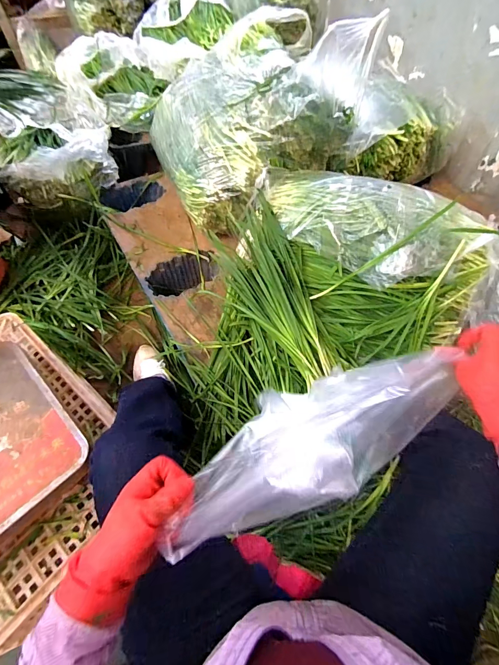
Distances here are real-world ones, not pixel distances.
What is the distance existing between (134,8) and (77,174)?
855 millimetres

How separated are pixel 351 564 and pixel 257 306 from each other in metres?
0.502

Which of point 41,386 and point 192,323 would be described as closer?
point 41,386

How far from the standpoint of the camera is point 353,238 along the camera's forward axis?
695 millimetres

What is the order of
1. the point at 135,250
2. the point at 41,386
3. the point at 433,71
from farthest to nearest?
the point at 433,71 → the point at 135,250 → the point at 41,386

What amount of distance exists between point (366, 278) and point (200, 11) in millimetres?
1234

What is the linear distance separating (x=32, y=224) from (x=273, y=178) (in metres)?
0.802

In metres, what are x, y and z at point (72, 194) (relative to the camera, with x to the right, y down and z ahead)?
(-0.571, -0.447, 1.028)

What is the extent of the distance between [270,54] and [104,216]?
0.669m

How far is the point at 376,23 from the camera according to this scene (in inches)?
26.79

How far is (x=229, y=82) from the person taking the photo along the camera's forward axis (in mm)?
885

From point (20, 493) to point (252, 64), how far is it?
1127 millimetres

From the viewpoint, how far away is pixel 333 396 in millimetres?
398

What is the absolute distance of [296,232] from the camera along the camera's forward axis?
0.741 metres

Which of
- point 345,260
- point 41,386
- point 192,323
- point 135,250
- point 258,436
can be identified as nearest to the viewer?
point 258,436

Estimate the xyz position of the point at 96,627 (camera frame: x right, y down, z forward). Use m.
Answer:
(-0.137, 0.264, 0.285)

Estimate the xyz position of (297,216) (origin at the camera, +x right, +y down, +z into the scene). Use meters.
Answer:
(0.111, -0.270, 0.740)

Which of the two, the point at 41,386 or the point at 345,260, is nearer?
the point at 41,386

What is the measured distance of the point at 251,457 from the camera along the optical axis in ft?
1.156

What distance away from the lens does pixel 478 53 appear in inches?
37.18

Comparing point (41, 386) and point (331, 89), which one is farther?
point (331, 89)

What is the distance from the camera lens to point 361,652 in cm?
22.7

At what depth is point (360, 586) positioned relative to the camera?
460 millimetres
